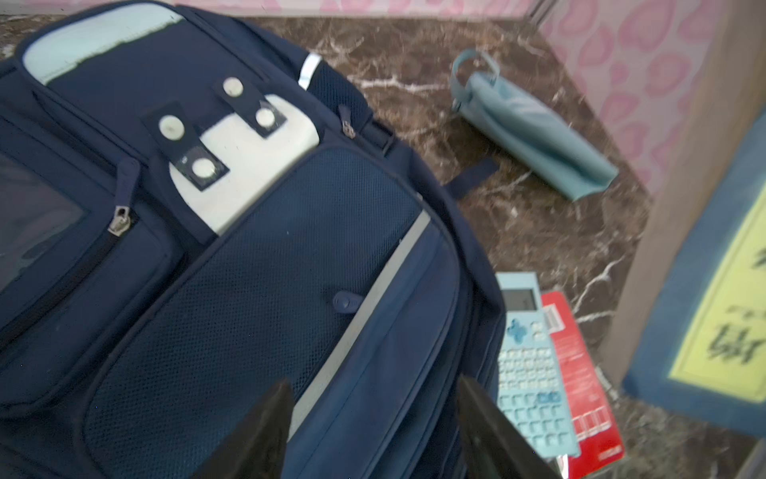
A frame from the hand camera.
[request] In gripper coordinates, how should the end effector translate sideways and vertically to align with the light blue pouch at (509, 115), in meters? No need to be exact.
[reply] 0.17 meters to the right, then 0.07 meters up
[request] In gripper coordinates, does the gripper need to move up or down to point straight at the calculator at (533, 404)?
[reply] down
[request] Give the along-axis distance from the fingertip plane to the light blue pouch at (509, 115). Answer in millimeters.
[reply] 300 millimeters
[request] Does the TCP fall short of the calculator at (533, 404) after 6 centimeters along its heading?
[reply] yes
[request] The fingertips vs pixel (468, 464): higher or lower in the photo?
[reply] higher
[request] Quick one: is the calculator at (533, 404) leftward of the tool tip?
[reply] no
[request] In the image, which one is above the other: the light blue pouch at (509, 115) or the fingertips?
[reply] the light blue pouch at (509, 115)
